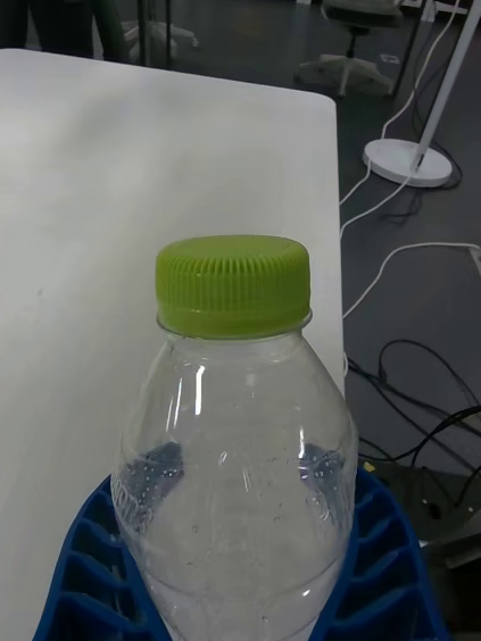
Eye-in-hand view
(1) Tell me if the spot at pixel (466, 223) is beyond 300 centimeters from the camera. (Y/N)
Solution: N
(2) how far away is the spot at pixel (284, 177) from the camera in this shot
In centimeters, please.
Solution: 55 centimeters
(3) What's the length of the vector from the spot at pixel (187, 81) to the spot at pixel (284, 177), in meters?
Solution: 0.35 meters
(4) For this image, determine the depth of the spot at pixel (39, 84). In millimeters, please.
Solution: 685 millimeters
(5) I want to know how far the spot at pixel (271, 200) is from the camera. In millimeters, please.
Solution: 505 millimeters
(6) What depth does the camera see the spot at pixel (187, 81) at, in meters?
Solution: 0.76 meters
